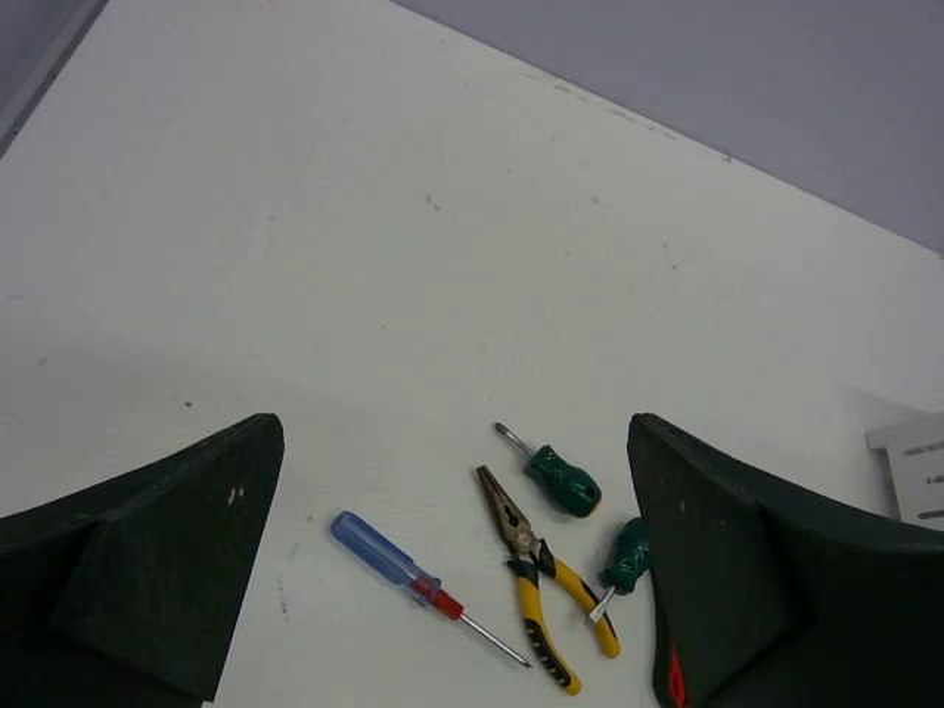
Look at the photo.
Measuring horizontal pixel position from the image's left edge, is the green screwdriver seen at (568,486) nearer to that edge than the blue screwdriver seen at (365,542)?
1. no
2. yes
1

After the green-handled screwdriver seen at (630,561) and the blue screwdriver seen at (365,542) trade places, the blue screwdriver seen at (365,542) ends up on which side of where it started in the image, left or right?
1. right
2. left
1

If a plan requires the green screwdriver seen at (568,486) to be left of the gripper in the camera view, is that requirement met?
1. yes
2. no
2

